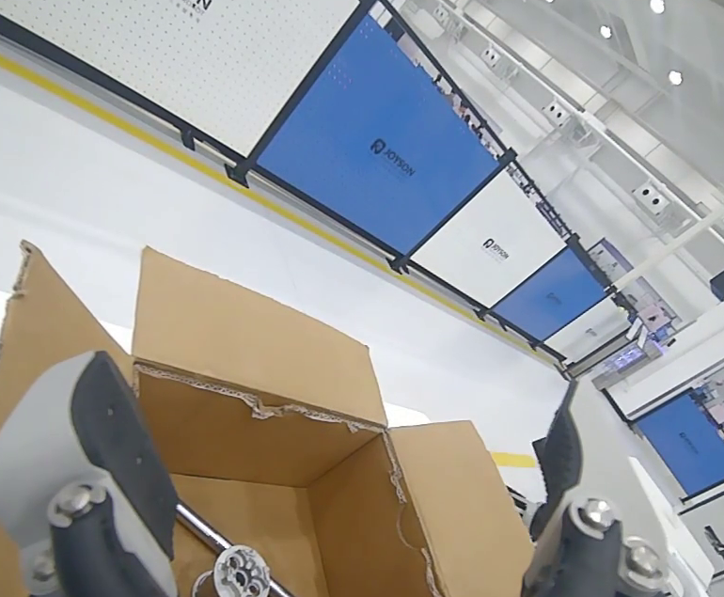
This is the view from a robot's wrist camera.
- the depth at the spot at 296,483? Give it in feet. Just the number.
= 1.8
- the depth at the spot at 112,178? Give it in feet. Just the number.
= 5.9
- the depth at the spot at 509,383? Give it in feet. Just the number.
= 12.8
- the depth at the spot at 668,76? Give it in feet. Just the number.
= 19.4
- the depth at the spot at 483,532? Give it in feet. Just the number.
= 1.5
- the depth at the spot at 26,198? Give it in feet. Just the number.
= 4.6
